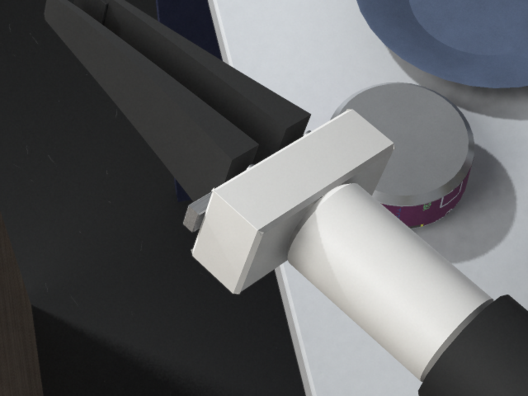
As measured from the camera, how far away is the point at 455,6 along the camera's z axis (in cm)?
82.7

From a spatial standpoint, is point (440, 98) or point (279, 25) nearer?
point (440, 98)

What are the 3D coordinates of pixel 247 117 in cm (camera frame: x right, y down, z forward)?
(-0.7, -3.3, 52.5)

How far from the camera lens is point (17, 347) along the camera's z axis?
1244 mm

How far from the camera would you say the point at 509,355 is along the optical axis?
455mm

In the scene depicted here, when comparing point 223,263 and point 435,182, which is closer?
point 223,263

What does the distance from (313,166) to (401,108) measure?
10.11 inches

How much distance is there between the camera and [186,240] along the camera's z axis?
60.88 inches

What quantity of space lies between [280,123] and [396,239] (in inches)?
2.72

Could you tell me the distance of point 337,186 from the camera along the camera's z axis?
49.9cm

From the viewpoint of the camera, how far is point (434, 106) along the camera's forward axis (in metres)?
0.748

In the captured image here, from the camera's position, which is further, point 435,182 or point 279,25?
point 279,25

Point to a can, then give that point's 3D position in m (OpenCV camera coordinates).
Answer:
(420, 151), at (0.088, -0.026, 0.732)

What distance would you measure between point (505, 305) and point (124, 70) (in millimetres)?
181

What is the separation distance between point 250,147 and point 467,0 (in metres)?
0.373

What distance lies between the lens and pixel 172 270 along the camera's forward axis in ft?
5.004

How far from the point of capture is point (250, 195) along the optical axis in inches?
18.94

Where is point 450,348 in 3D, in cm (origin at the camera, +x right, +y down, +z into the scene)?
(6.6, 5.4, 46.0)
